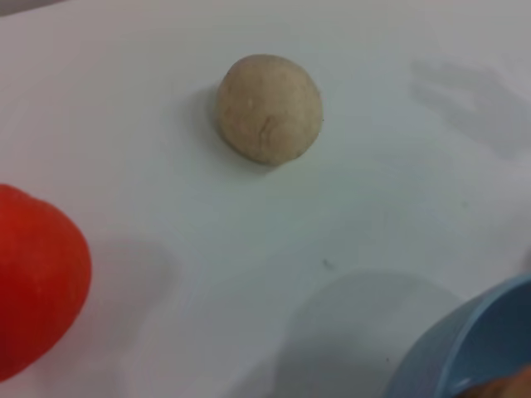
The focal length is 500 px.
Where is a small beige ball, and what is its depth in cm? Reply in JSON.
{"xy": [270, 105], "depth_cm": 25.8}
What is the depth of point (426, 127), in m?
0.347
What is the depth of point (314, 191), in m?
0.291
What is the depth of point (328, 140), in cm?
31.5
